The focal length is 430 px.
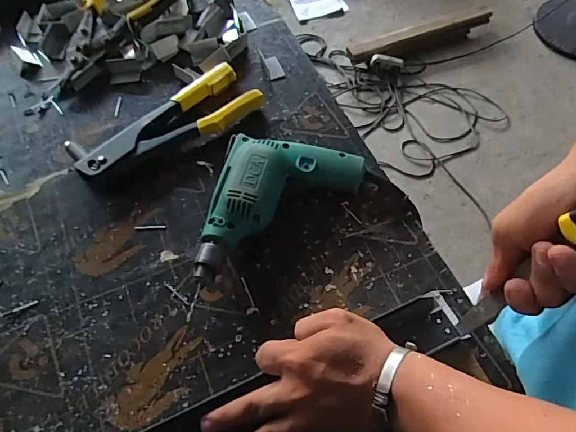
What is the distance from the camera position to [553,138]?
5.095 feet

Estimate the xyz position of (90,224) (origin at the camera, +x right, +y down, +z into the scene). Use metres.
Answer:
(-0.236, 0.010, 0.514)

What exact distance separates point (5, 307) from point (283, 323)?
303mm

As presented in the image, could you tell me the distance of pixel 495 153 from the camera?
152.1 centimetres

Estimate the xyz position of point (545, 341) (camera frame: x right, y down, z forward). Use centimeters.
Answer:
(18.5, 9.0, 30.8)

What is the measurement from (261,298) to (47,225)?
27.7 cm

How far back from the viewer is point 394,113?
1.599 m

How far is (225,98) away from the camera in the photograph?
606mm

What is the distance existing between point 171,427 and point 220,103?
0.418 metres

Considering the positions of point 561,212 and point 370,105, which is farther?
point 370,105

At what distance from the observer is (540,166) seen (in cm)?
150.4

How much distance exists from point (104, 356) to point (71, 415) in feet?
0.190

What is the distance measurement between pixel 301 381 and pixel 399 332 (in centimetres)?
10.7

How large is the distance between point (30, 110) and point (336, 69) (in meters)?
1.306

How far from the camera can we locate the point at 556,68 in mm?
1726

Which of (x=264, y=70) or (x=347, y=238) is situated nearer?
(x=347, y=238)

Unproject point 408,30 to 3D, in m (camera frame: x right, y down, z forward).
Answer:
(0.485, -0.747, 1.724)

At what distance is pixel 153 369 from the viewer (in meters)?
0.429

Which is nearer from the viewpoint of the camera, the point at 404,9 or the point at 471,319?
the point at 471,319

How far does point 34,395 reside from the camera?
423 millimetres

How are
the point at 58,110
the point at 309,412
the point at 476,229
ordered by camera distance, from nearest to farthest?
1. the point at 309,412
2. the point at 58,110
3. the point at 476,229

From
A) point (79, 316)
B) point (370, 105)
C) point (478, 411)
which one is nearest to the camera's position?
point (478, 411)

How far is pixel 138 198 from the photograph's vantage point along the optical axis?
528 millimetres
